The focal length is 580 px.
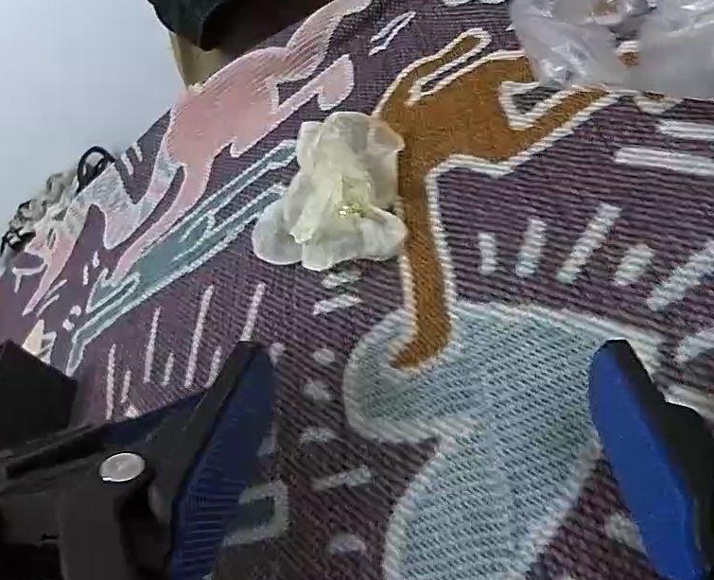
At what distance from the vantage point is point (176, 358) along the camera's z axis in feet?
1.004

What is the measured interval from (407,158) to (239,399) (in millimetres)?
188

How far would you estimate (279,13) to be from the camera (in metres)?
0.598

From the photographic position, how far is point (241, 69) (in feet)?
1.393

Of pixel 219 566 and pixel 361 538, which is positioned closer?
pixel 361 538

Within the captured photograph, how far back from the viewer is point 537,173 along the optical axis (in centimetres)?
21.5

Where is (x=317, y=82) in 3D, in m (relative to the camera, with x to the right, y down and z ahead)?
(-0.029, -0.141, 0.382)

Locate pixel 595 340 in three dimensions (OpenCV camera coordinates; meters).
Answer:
(0.071, 0.017, 0.165)

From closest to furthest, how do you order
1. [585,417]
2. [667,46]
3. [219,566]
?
1. [667,46]
2. [585,417]
3. [219,566]

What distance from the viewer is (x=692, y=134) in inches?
6.90

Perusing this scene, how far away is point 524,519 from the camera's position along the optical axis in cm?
15.0

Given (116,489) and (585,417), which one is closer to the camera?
(116,489)

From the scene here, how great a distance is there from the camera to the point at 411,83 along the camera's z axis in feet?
0.995

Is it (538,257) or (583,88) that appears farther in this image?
(583,88)

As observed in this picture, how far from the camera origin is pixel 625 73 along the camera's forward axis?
6.07 inches

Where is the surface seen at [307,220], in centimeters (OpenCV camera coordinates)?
(-2.2, -3.1, 26.1)

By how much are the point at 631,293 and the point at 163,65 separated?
1828mm

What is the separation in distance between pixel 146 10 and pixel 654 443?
183.2 cm

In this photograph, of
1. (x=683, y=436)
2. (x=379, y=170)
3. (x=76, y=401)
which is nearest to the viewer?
(x=683, y=436)

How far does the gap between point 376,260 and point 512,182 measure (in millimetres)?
65

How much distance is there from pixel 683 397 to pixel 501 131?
14.4 cm

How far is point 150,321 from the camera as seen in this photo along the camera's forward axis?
0.346m

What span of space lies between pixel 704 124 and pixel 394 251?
13.2 centimetres
